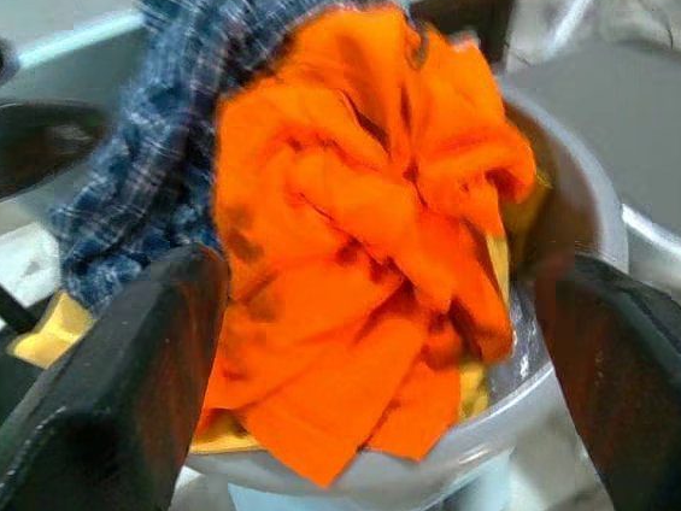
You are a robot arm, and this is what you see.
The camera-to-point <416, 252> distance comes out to 21.6 cm.
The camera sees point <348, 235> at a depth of 21.8 cm.
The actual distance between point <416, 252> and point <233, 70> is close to 16.9 cm.
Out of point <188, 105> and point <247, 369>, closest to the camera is point <247, 369>.
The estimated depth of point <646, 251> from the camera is 49.8 cm.
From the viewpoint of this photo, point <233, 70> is 29.7 cm away.
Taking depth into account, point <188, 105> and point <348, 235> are 12.9 cm apart.
